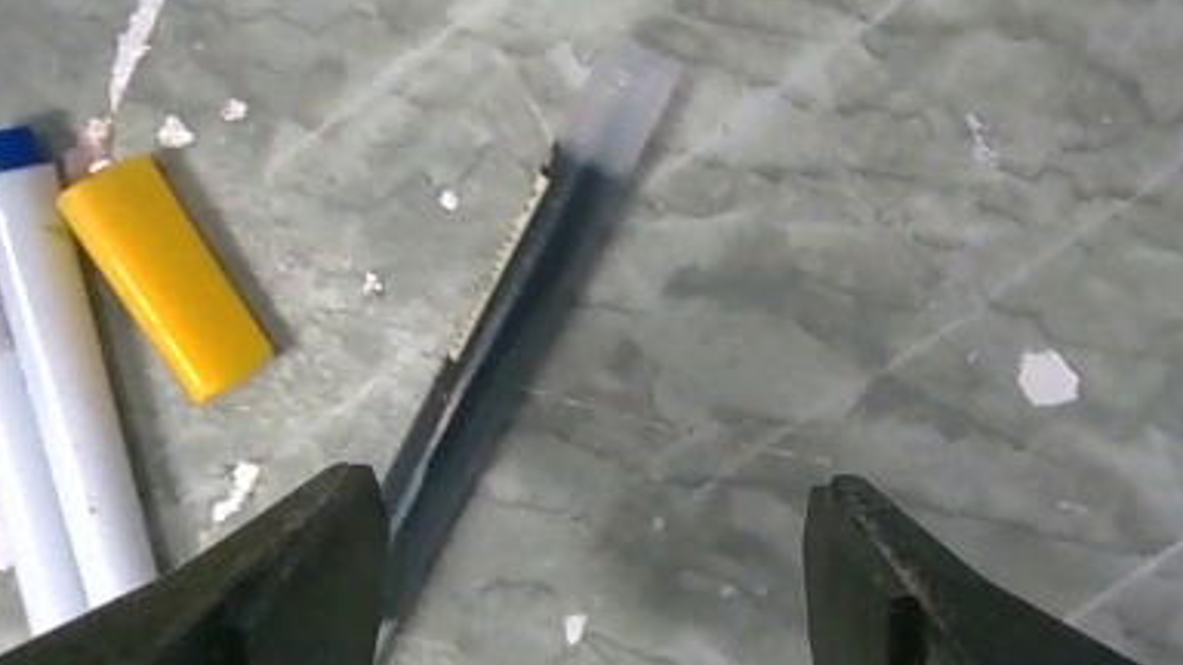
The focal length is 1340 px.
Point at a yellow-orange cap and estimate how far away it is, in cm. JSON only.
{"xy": [167, 275], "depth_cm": 16.3}
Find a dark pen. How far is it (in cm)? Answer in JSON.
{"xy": [516, 334], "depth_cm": 16.7}
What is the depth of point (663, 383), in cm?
16.8
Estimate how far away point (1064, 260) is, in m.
0.16
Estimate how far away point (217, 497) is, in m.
0.18
